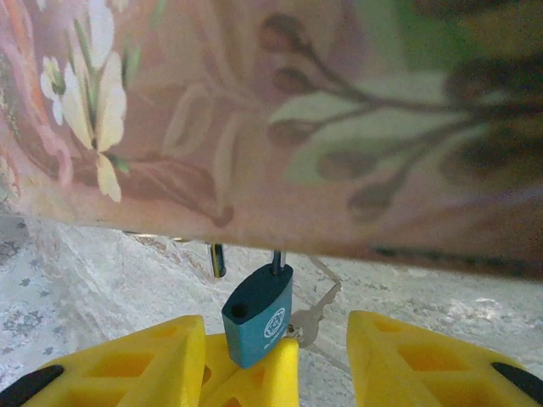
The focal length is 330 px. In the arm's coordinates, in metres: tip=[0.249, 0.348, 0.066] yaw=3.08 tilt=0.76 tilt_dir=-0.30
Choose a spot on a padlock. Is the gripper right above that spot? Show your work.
Padlock: at (256, 313)
Spot straight below the gripper: (276, 329)
Gap right in the picture ≈ -0.001 m
Gap up in the picture ≈ 0.008 m
Picture right, in the arm's axes = (cos(yaw), sin(yaw)) = (cos(3.08), sin(3.08)) = (-0.998, 0.062)
Picture up, in the arm's axes = (-sin(yaw), cos(yaw)) = (-0.062, -0.998)
Move = gap right × picture right + gap up × picture up = -0.001 × (-0.998, 0.062) + 0.008 × (-0.062, -0.998) = (0.001, -0.008) m
Goal = tip + move = (0.249, 0.348) + (0.001, -0.008) = (0.250, 0.340) m
Length of the move = √(0.001² + (-0.008)²) = 0.008 m
Lined up (within 0.02 m)? 0.008 < 0.02, so yes
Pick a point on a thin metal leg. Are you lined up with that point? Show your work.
Thin metal leg: at (276, 259)
Spot straight below the gripper: (276, 329)
Gap right in the picture ≈ -0.006 m
Gap up in the picture ≈ 0.017 m
Picture right, in the arm's axes = (cos(yaw), sin(yaw)) = (cos(3.08), sin(3.08)) = (-0.998, 0.062)
Picture up, in the arm's axes = (-sin(yaw), cos(yaw)) = (-0.062, -0.998)
Move = gap right × picture right + gap up × picture up = -0.006 × (-0.998, 0.062) + 0.017 × (-0.062, -0.998) = (0.005, -0.017) m
Goal = tip + move = (0.249, 0.348) + (0.005, -0.017) = (0.254, 0.331) m
Length of the move = √(0.005² + (-0.017)²) = 0.018 m
Lined up (within 0.02 m)? 0.018 < 0.02, so yes
